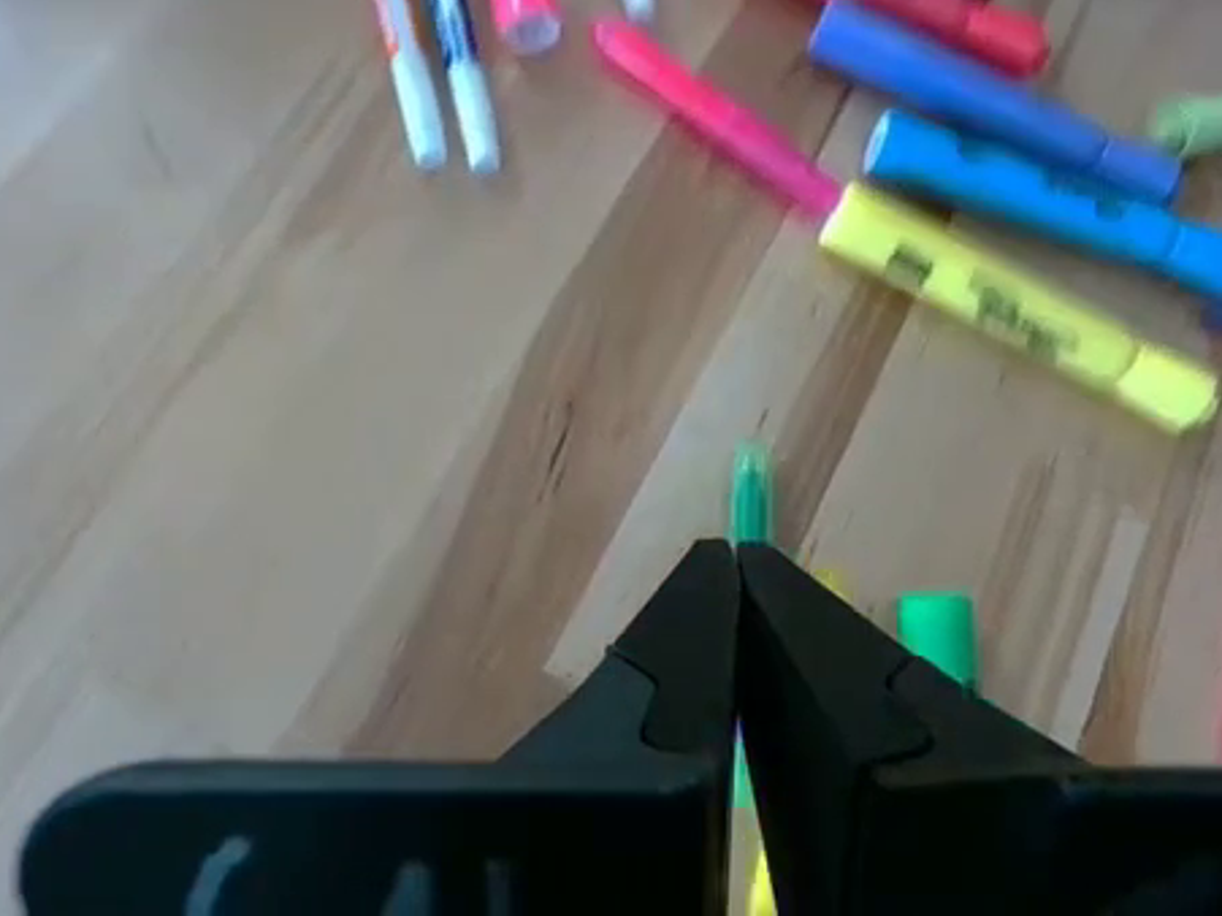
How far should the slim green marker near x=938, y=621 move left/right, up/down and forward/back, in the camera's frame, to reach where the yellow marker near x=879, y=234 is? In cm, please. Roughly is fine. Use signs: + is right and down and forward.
-1, -10, +2
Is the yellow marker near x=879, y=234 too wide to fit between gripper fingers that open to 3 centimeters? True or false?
False.
